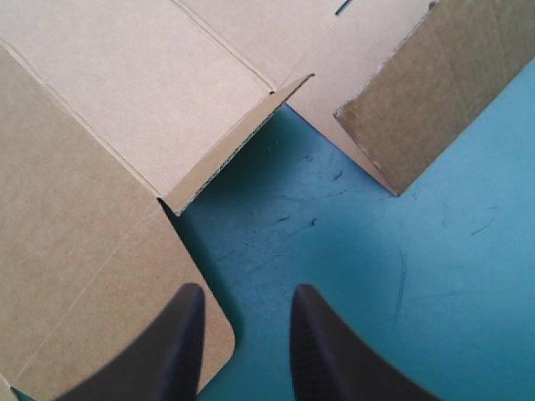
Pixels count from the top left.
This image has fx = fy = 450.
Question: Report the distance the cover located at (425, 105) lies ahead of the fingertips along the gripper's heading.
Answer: 12.5 cm

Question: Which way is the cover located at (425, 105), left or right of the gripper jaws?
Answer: Right

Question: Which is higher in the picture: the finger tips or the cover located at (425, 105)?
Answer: The cover located at (425, 105)

